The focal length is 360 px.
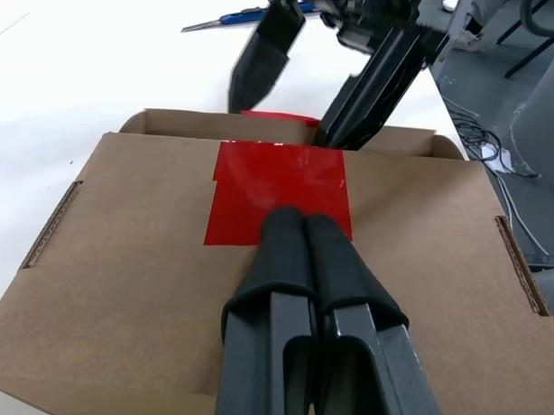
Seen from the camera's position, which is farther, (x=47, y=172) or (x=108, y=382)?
(x=47, y=172)

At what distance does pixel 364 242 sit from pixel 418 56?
94 millimetres

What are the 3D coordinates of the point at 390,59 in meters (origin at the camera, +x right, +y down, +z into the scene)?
(0.049, -0.065, 0.154)

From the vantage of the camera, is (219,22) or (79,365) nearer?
(79,365)

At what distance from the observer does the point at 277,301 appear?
63mm

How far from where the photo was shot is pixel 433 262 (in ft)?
0.355

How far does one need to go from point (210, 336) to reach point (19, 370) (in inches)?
1.76

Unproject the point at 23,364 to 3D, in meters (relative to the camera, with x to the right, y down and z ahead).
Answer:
(-0.060, 0.037, 0.083)

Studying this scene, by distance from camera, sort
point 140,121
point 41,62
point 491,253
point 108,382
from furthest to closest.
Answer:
point 41,62 → point 140,121 → point 491,253 → point 108,382

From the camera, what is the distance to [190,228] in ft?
0.369

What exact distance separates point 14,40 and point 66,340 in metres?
0.366

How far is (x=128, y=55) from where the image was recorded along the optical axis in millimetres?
308

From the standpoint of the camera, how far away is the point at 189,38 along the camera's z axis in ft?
1.072

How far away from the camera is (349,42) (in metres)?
0.189

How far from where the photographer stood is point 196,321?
9.1 cm

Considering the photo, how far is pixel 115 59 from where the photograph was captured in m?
0.304

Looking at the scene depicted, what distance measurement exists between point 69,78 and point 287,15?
197mm
